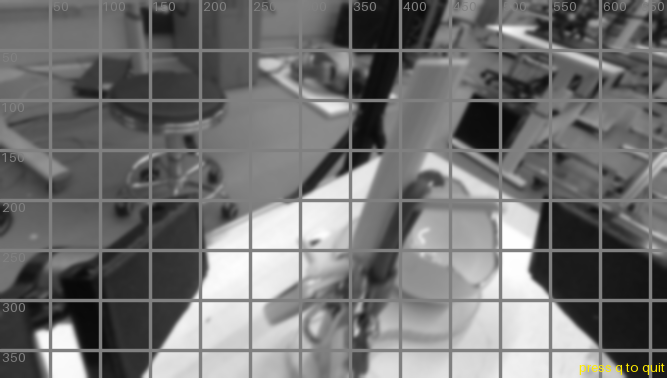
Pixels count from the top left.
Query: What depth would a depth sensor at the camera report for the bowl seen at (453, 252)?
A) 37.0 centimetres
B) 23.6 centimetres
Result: A) 37.0 centimetres
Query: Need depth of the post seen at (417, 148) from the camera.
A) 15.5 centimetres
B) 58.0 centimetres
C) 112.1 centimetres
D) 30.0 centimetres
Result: A) 15.5 centimetres
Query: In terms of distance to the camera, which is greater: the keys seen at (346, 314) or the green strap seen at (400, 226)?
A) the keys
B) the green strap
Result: A) the keys
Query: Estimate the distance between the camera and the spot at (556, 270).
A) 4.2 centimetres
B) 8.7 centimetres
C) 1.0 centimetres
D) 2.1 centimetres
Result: B) 8.7 centimetres
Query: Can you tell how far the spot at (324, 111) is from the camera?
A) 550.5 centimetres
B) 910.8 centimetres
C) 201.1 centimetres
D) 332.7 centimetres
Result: C) 201.1 centimetres
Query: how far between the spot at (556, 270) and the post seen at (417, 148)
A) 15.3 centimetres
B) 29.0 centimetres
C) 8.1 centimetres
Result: C) 8.1 centimetres
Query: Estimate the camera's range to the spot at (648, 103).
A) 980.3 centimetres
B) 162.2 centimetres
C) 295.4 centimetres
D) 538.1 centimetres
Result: C) 295.4 centimetres
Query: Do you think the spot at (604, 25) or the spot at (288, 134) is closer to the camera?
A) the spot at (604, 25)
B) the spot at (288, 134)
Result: B) the spot at (288, 134)
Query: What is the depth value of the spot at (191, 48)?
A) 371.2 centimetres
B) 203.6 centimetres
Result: B) 203.6 centimetres
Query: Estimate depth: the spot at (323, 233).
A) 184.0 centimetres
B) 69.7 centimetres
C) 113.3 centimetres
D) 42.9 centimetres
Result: D) 42.9 centimetres
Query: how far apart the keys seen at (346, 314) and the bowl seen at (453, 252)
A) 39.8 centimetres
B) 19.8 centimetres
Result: B) 19.8 centimetres
